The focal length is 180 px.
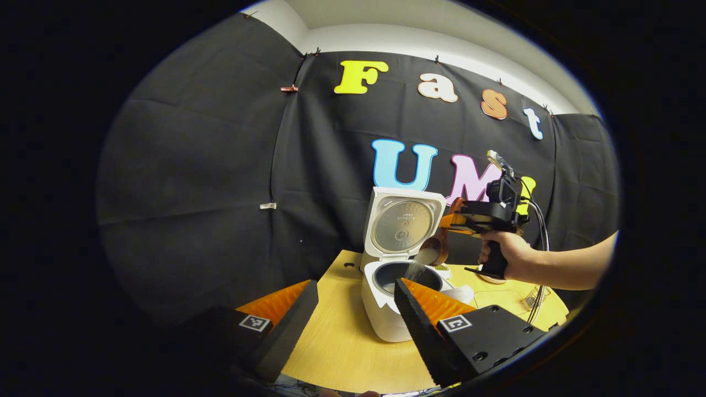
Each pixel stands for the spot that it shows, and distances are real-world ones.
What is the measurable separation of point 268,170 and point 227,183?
0.256 m

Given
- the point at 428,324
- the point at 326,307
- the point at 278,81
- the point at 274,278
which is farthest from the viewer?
the point at 274,278

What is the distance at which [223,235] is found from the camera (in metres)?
0.564

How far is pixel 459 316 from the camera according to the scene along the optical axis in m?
0.066

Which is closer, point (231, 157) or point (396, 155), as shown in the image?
point (231, 157)

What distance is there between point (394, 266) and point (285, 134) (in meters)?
0.854

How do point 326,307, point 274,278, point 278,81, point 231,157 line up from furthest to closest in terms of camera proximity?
point 274,278 > point 278,81 > point 231,157 > point 326,307

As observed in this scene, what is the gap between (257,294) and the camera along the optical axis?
0.737 m

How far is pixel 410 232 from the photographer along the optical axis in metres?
0.519

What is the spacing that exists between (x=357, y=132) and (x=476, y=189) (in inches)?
27.90

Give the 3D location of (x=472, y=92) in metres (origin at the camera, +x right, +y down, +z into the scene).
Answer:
(0.701, -0.727, 0.655)

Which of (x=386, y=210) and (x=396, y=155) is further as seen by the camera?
(x=396, y=155)

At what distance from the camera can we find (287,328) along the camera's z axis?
69 mm

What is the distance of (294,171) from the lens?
34.13 inches

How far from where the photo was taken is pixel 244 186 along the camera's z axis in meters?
0.660

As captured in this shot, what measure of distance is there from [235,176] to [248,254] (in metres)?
0.419

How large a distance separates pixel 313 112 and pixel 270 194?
1.780 ft

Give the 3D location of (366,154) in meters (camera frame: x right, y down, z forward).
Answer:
(0.065, -0.264, 0.835)

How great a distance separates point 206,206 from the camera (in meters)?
0.484

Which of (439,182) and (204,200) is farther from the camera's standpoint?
(439,182)

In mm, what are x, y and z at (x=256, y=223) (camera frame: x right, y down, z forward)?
(-465, 118, 753)

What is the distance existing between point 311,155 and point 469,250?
1042mm

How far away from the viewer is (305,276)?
0.972m
